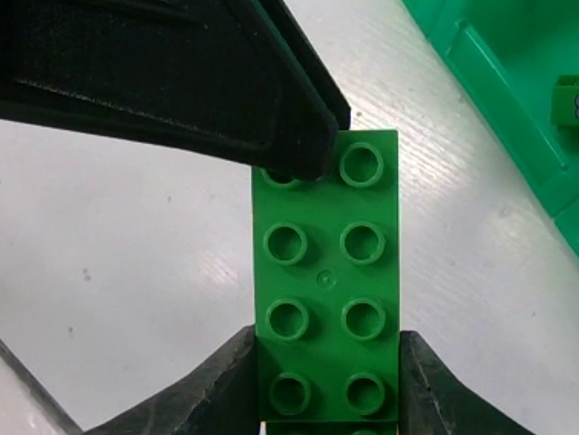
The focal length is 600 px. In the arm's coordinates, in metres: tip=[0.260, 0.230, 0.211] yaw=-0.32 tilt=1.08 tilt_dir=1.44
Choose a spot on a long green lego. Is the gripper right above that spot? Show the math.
Long green lego: pixel (325, 250)
Where the gripper would land: (330, 342)
Error right in the picture ≈ 0.010 m
Error up in the picture ≈ 0.017 m
Picture right, in the arm's axes = (cos(yaw), sin(yaw)) = (cos(-0.32), sin(-0.32)) = (0.949, -0.315)
Picture up, in the arm's axes = (-sin(yaw), cos(yaw)) = (0.315, 0.949)
Move = error right × picture right + error up × picture up = 0.010 × (0.949, -0.315) + 0.017 × (0.315, 0.949) = (0.015, 0.013) m
Goal = tip + move = (0.260, 0.230) + (0.015, 0.013) = (0.275, 0.243) m
Distance to move = √(0.015² + 0.013²) = 0.01985 m
Lined up (within 0.02 m)? 0.01985 < 0.02, so yes
